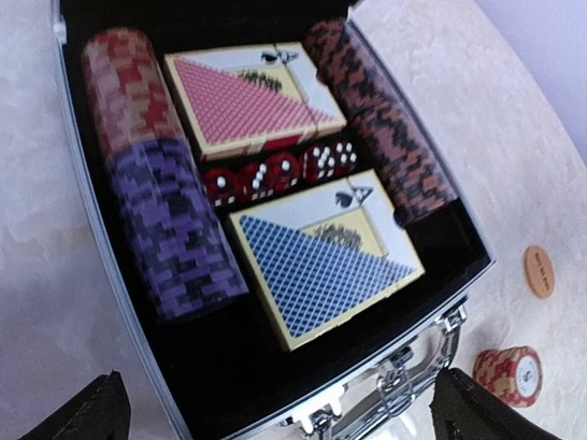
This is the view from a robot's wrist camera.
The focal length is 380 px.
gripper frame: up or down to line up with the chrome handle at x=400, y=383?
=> down
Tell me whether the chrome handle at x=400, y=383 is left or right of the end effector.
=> right
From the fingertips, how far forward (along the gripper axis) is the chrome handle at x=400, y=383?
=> 58 mm
